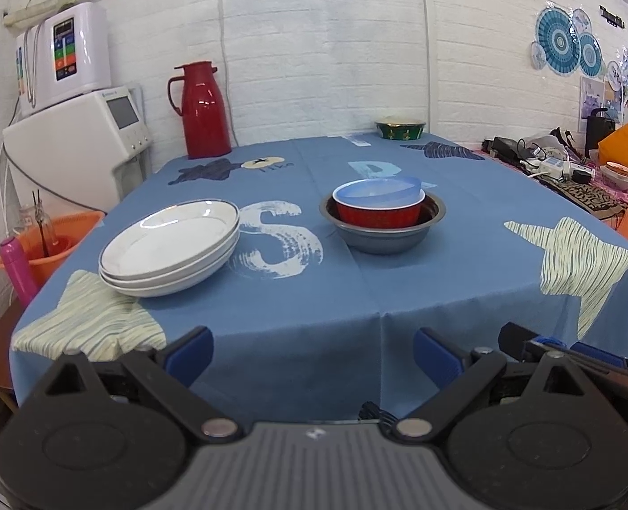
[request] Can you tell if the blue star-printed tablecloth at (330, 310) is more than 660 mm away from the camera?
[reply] no
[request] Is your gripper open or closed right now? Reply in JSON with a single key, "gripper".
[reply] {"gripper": "open"}
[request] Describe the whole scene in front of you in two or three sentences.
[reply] A table covered with a blue cloth printed with stars and fish stands against a white brick wall, with my open gripper in the foreground. On the table are a stack of white dishes, a grey metal basin with bowls inside it, a tall red jug and a small green patterned bowl. White machines and an orange container are on the left, while assorted items and blue round decorations are on the right.
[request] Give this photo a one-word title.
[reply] Tableware
